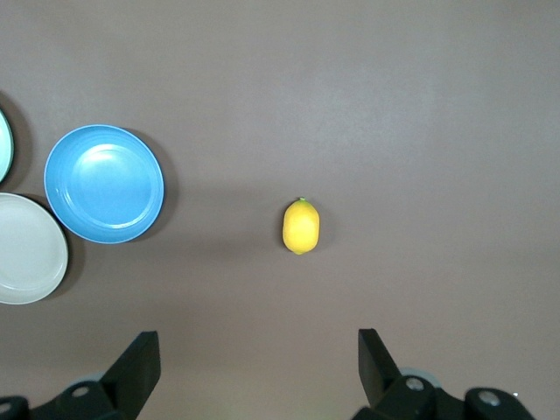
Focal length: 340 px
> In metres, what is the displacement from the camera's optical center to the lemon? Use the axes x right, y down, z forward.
(0.028, 0.021, 0.523)
